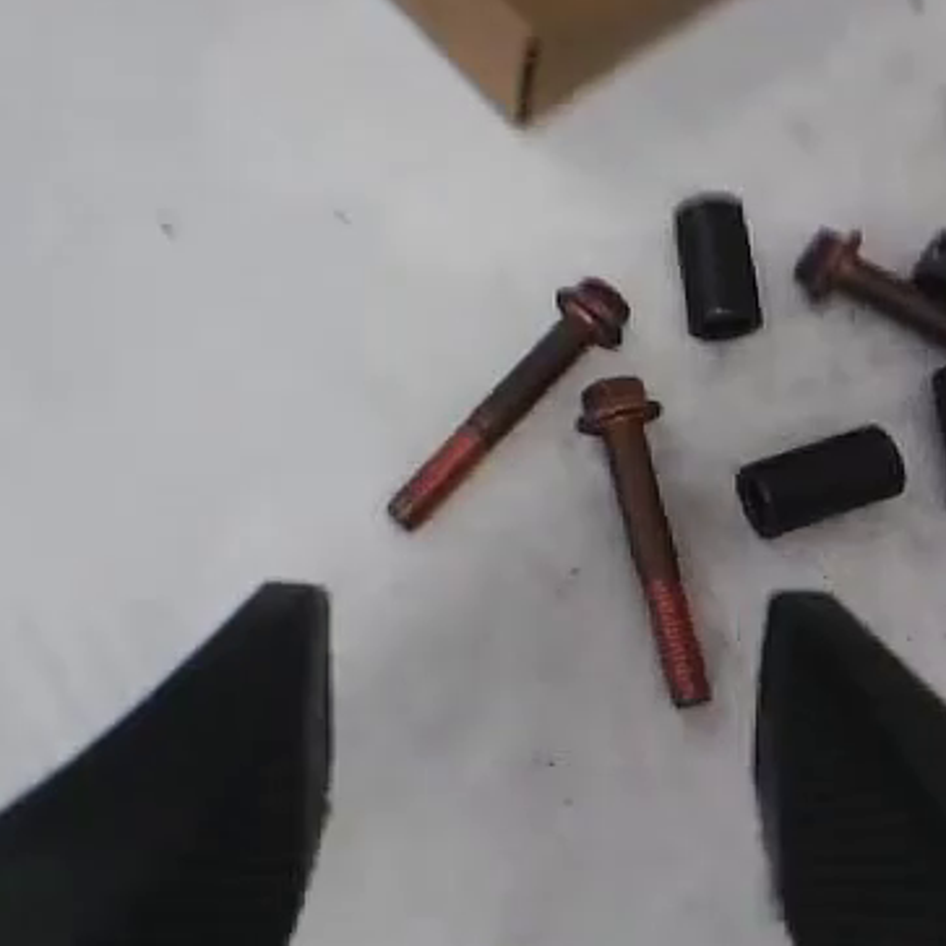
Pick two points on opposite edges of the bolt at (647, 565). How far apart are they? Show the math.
True size ≈ 7.3 cm
Opposite edges: (613, 378), (673, 703)
Size in the image = sqrt((673 - 613)^2 + (703 - 378)^2) = 330 px
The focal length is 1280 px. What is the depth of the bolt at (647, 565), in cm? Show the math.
Depth = focal length * true size / size in the image = 1280 * 7.3 / 330 = 28.3 cm
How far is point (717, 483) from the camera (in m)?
0.308
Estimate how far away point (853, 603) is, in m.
0.299
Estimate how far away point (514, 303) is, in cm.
32.5
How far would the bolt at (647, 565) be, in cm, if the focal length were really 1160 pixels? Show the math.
Depth = focal length * true size / size in the image = 1160 * 7.3 / 330 = 25.7 cm
